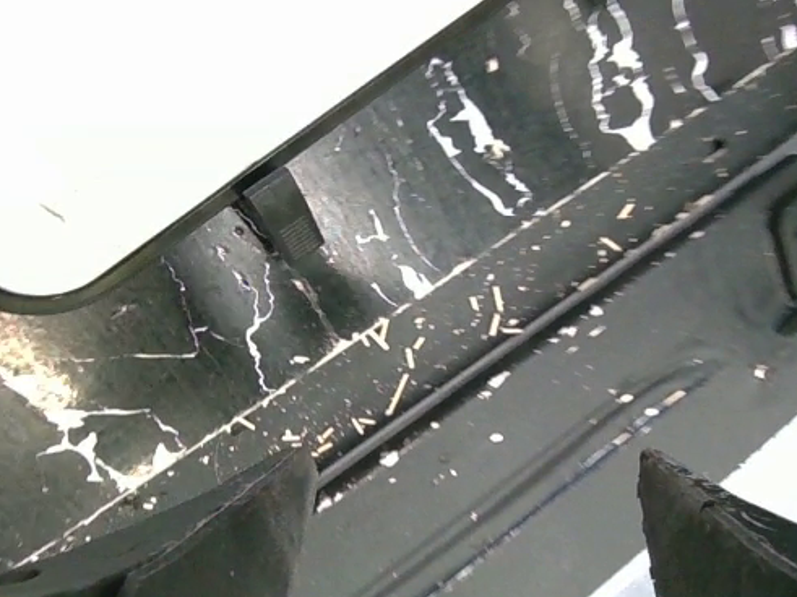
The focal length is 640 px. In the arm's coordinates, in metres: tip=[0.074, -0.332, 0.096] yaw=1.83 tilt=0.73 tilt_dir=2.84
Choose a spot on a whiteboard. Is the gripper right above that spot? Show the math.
Whiteboard: at (117, 103)
Spot straight below the gripper: (358, 364)
Error right in the picture ≈ -0.066 m
Error up in the picture ≈ 0.079 m
Picture right, in the arm's axes = (cos(yaw), sin(yaw)) = (cos(1.83), sin(1.83)) = (-0.256, 0.967)
Picture up, in the arm's axes = (-sin(yaw), cos(yaw)) = (-0.967, -0.256)
Move = error right × picture right + error up × picture up = -0.066 × (-0.256, 0.967) + 0.079 × (-0.967, -0.256) = (-0.059, -0.084) m
Target = tip + move = (0.074, -0.332) + (-0.059, -0.084) = (0.015, -0.416) m
Length of the move = √((-0.059)² + (-0.084)²) = 0.103 m
Lined up (within 0.02 m)? 0.103 ≥ 0.02, so no
